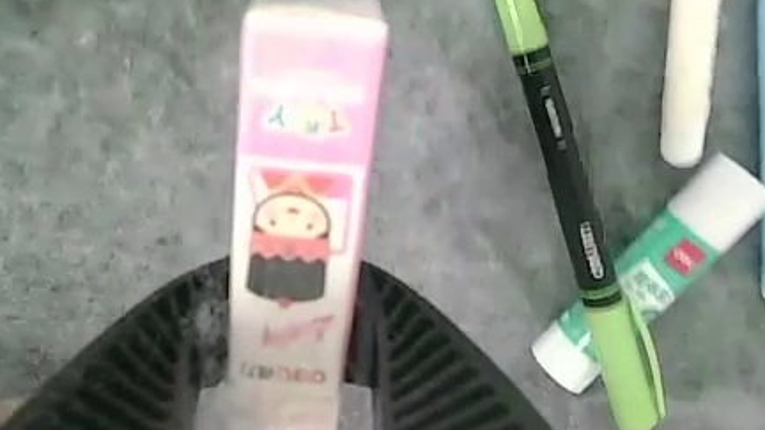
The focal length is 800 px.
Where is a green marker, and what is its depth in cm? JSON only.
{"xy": [572, 197], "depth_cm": 21.9}
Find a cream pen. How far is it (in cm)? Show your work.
Location: (695, 20)
Edges: (670, 15), (720, 18)
Size in pixels = √((720 - 670)² + (18 - 15)²) = 50 px
Real size ≈ 1.3 cm
Depth = focal length · real size / size in pixels = 800 · 1.3 / 50 = 20.8 cm
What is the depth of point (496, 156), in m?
0.231
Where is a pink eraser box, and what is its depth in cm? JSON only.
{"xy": [305, 197], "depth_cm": 10.9}
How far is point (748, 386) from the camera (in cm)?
26.1
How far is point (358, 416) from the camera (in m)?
0.258
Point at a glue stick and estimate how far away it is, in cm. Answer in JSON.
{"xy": [661, 264], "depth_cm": 22.9}
